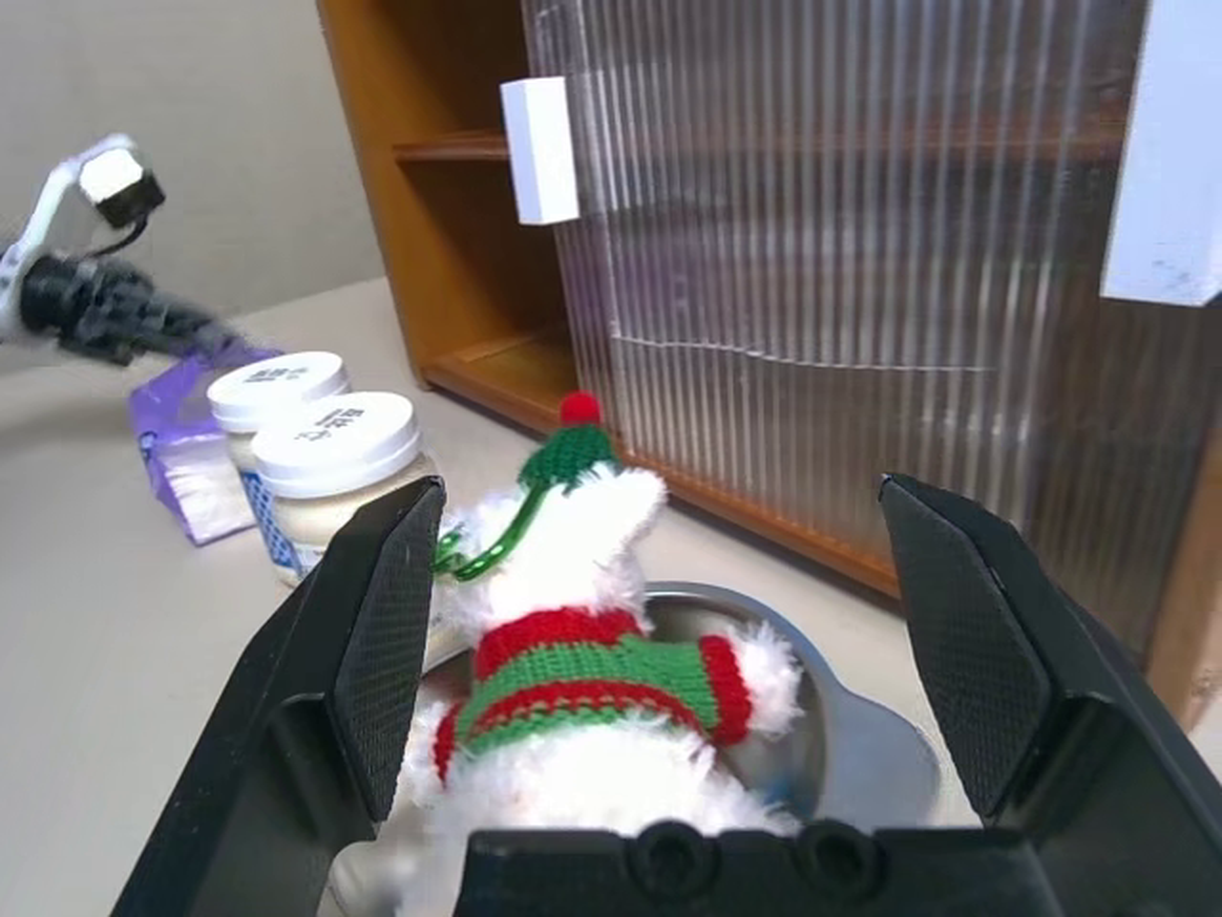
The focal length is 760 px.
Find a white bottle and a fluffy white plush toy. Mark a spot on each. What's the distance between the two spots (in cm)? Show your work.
White bottle: at (346, 449), depth ≈ 26.0 cm
Fluffy white plush toy: at (592, 725), depth ≈ 17.1 cm
Offset across the image ≈ 10.6 cm
Depth offset = 26.0 - 17.1 = 8.9 cm
Distance = √(offset across the image² + depth offset²) = √(10.6² + 8.9²) = 13.8 cm
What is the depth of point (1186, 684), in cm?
21.0
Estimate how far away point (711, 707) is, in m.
0.194
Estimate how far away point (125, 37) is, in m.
0.802
